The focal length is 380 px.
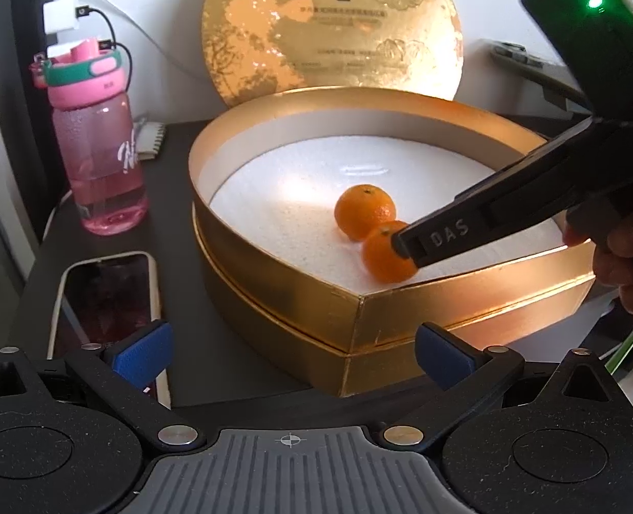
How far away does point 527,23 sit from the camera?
0.562m

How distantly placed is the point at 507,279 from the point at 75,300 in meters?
0.290

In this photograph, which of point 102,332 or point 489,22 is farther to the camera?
point 489,22

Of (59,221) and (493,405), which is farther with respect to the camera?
(59,221)

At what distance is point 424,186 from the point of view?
0.380m

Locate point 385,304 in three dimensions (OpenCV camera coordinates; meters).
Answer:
(0.032, 0.022, 0.174)

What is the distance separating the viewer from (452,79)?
0.474 m

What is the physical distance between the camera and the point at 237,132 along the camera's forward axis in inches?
14.18

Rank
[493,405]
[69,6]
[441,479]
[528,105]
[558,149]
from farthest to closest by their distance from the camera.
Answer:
1. [528,105]
2. [69,6]
3. [558,149]
4. [493,405]
5. [441,479]

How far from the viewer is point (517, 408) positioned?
67 millimetres

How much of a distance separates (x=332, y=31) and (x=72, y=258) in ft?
1.290

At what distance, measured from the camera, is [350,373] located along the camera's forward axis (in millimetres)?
200

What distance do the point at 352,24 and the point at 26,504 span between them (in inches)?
20.32

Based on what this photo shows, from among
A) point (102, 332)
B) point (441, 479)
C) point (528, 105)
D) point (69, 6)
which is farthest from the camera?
point (528, 105)

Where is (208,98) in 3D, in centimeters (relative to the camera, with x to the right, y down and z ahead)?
(-16.1, -23.9, 52.4)

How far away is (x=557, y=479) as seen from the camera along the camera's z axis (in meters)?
0.045

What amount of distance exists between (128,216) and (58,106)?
12.2 centimetres

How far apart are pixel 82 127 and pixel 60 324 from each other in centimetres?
15.5

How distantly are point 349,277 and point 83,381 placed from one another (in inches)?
8.42

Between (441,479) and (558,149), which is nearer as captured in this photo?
(441,479)

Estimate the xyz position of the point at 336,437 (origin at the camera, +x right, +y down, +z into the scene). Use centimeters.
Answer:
(0.4, 3.2, 6.2)

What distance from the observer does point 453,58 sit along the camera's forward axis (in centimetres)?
46.4

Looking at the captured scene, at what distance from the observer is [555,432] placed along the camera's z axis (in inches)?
2.26
